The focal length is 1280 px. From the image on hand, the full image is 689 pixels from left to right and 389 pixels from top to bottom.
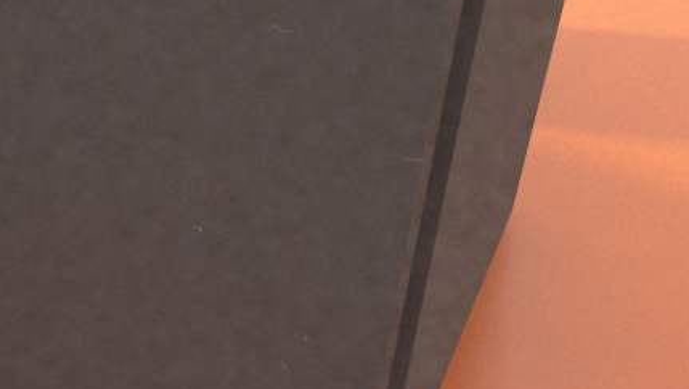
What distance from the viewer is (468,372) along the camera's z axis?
0.547 m

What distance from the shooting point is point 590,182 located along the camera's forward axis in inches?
25.89

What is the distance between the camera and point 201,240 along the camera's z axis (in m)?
0.381

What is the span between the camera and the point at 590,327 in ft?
1.890

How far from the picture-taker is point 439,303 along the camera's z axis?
0.432m

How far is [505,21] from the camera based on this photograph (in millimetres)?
371

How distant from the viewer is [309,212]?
0.360 meters

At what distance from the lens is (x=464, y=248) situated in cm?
46.0
